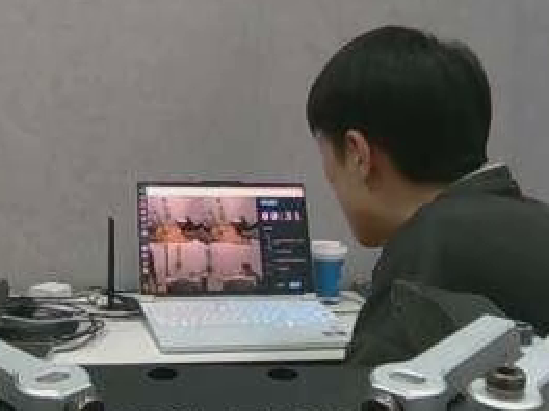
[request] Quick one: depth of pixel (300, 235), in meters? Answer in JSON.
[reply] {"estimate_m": 1.651}
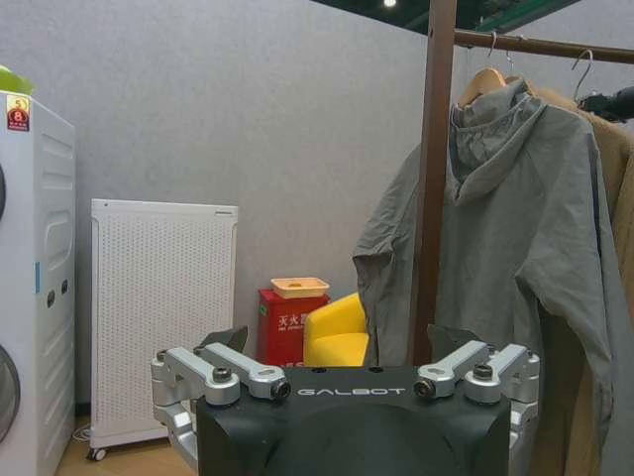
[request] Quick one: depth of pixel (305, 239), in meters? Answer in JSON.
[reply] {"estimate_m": 2.286}
